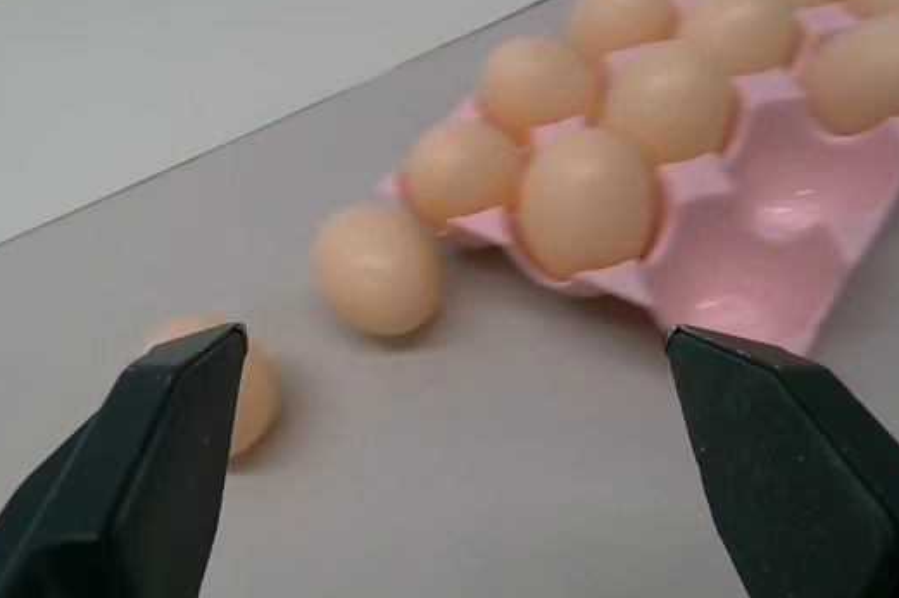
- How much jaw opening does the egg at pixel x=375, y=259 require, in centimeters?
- I'd estimate 3.9 centimeters.
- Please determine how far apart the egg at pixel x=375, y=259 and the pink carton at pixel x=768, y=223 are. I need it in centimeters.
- Just about 11.1 centimeters.
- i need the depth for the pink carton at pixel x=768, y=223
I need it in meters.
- I'd estimate 0.188 meters.
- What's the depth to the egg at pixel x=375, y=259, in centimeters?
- 20.0 centimeters from the camera.
